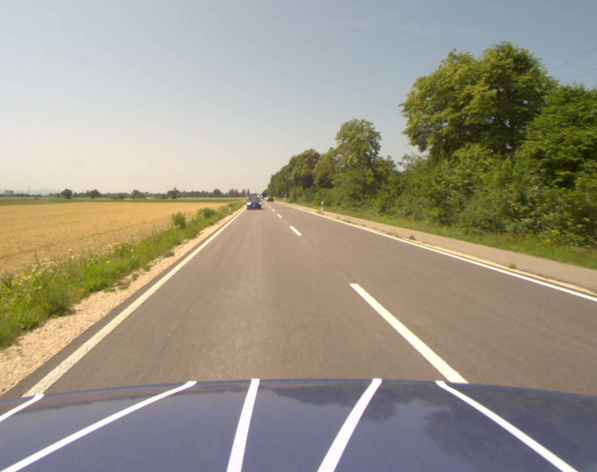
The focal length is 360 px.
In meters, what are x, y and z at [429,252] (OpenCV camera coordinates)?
(3.78, 0.43, 11.34)

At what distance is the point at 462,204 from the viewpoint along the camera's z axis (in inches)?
710

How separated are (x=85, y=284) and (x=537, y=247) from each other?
13.3 m

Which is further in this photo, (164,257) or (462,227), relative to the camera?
(462,227)

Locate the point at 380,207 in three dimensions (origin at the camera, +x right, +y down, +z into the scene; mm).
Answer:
(6209, -2386, 29121)

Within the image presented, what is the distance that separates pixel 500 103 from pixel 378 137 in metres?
30.6

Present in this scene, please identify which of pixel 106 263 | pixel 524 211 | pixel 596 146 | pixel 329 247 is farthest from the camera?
pixel 596 146

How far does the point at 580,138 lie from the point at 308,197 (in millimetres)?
56115

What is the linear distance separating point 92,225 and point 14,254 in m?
11.1

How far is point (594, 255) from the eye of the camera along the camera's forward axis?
10681mm

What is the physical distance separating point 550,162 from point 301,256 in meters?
13.4

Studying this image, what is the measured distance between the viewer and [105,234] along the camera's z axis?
16.8 meters

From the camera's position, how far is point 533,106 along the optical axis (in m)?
19.8

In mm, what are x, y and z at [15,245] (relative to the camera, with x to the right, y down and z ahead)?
(-10899, 370, 12694)

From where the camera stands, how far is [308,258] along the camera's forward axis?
9596 mm

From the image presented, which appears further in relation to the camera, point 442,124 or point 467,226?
point 442,124

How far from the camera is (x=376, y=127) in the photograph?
49.9 metres

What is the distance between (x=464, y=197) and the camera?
60.0 ft

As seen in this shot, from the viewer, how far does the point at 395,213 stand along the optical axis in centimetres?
2760

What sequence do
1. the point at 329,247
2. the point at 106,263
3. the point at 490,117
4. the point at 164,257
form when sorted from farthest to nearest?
the point at 490,117 → the point at 329,247 → the point at 164,257 → the point at 106,263

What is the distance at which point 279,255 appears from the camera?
10.1 metres

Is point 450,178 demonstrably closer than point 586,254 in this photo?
No

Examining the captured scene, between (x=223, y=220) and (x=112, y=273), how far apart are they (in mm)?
17338
